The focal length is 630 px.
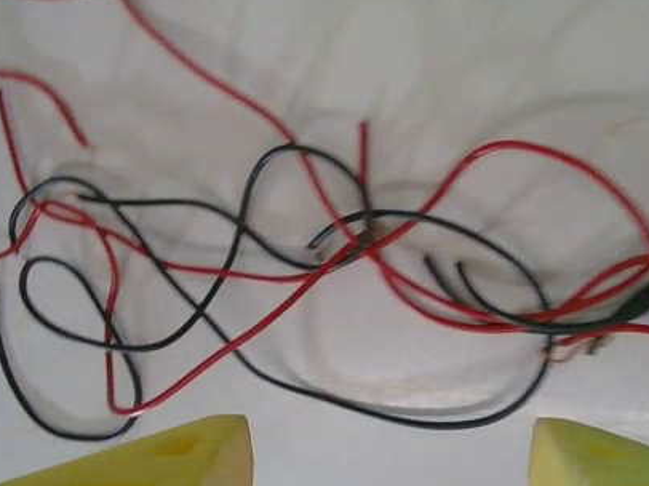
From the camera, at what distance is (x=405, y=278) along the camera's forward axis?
10.02 inches

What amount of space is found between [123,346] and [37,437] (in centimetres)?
8.7

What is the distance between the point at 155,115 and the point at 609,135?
0.626ft

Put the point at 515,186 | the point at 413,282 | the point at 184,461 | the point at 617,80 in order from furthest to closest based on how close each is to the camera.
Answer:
the point at 413,282 > the point at 515,186 > the point at 617,80 > the point at 184,461

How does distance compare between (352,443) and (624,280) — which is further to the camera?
(352,443)

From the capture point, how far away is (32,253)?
328 millimetres

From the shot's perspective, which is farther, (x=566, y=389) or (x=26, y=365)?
(x=26, y=365)

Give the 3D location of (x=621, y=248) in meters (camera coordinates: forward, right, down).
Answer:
(0.222, 0.109, 0.002)

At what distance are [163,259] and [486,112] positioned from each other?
6.35 inches

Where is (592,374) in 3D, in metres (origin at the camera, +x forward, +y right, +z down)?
(0.235, 0.103, 0.051)

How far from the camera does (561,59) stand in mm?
216

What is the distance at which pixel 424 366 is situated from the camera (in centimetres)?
26.1

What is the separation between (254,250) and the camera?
280 millimetres

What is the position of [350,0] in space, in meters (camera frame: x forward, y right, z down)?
(0.241, 0.010, -0.094)

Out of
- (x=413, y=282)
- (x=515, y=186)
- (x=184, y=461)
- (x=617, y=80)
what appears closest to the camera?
(x=184, y=461)

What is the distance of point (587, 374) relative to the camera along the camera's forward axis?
0.235m

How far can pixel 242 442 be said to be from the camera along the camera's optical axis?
0.297 ft

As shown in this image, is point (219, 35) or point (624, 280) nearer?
point (624, 280)

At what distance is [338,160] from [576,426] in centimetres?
18.4

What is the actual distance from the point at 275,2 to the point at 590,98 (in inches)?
5.08

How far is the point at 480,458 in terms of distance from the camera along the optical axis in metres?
0.259

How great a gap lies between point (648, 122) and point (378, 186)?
0.103 meters

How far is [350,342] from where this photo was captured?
0.889 ft
